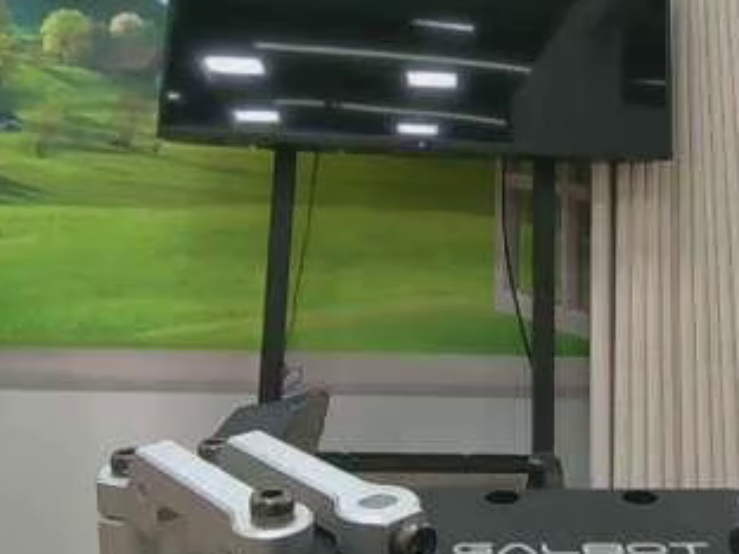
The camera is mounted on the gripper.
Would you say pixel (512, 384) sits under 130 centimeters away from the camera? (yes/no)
No
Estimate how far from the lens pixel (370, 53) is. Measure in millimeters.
1760 millimeters
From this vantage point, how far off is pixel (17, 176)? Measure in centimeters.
203.8 centimeters
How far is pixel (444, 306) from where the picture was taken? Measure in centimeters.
195.2 centimeters
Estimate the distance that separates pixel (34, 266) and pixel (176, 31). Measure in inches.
23.5 inches
